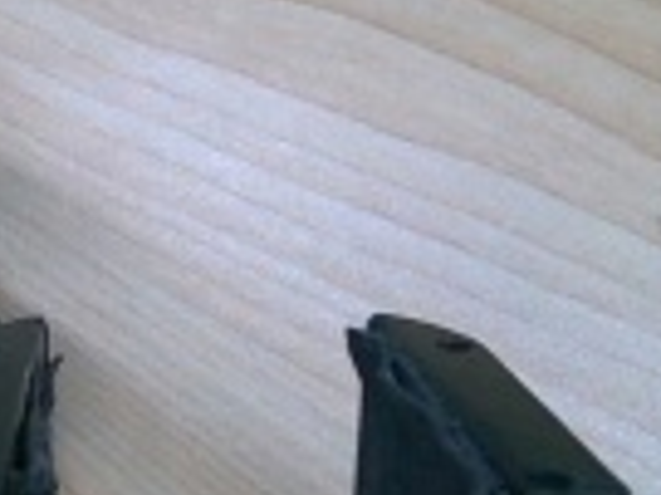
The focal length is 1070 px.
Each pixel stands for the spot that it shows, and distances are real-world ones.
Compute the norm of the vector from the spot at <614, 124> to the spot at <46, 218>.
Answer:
around 9 cm
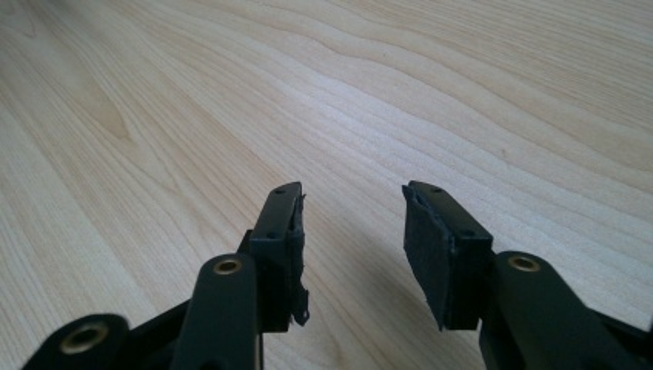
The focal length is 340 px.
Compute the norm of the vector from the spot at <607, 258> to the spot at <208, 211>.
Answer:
around 15 cm
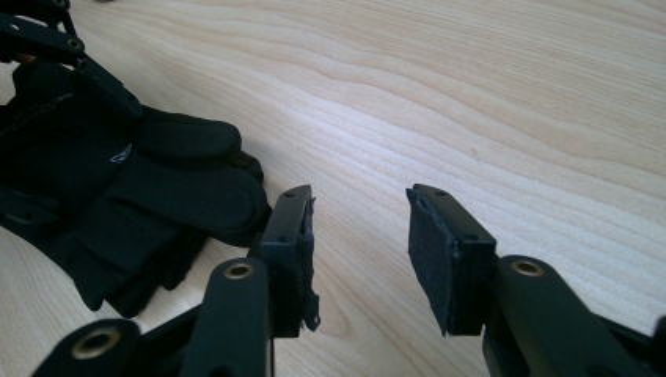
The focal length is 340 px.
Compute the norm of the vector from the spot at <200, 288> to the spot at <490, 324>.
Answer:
around 13 cm
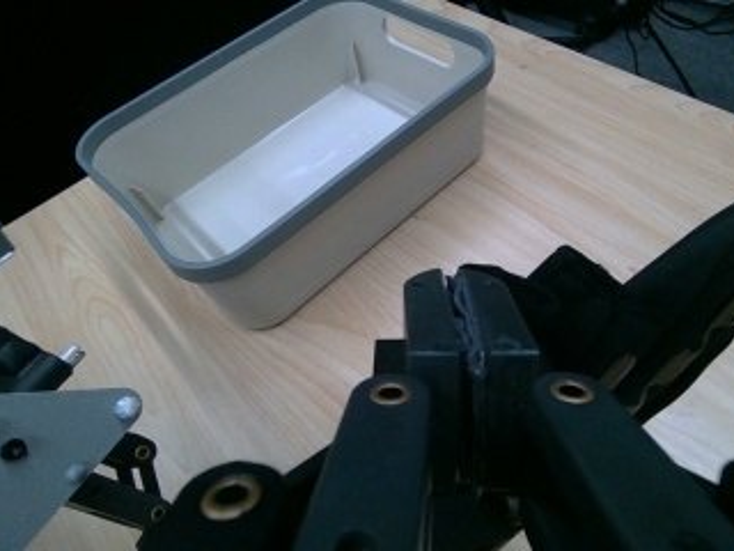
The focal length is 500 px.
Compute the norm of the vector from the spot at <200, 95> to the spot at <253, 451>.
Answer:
around 28 cm
